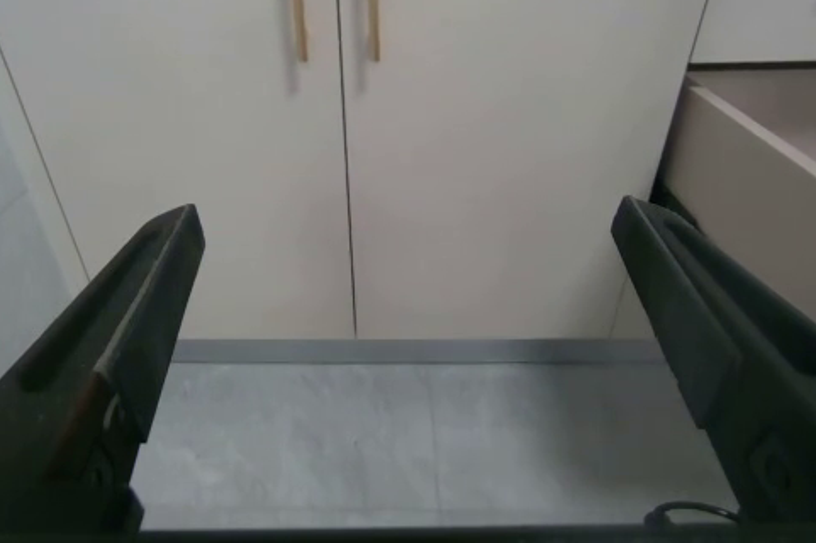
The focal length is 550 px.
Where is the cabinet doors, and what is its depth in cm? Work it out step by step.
Location: (509, 102)
Endpoints: (346, 134), (664, 134)
Size in the image = 664 - 346 = 318 px
Real size ≈ 40.9 cm
Depth = focal length * real size / size in the image = 550 * 40.9 / 318 = 70.7 cm
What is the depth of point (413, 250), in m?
0.822
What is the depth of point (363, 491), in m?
0.831
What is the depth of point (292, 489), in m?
0.836
